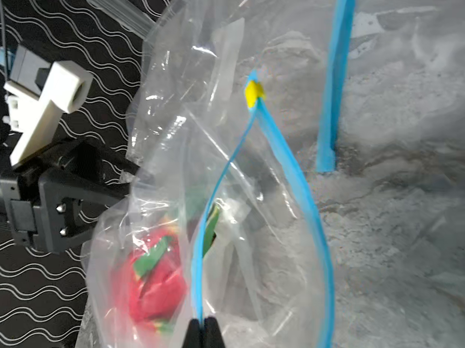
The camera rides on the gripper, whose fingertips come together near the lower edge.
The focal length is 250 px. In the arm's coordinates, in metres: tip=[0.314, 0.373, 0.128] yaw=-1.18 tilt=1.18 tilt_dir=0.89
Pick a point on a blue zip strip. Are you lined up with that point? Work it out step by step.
Blue zip strip: at (340, 66)
Going straight down, the gripper lands at: (344, 334)
Error right in the image ≈ 0.046 m
Error up in the image ≈ 0.187 m
Image right, in the arm's axes = (cos(yaw), sin(yaw)) = (cos(-1.18), sin(-1.18)) = (0.381, -0.925)
Image up, in the arm's axes = (-sin(yaw), cos(yaw)) = (0.925, 0.381)
Move = error right · image right + error up · image up = 0.046 · (0.381, -0.925) + 0.187 · (0.925, 0.381) = (0.191, 0.029) m
New position = tip + move = (0.314, 0.373) + (0.191, 0.029) = (0.505, 0.402) m
Length of the move = √(0.191² + 0.029²) = 0.193 m
Lined up (within 0.02 m)? 0.193 ≥ 0.02, so no
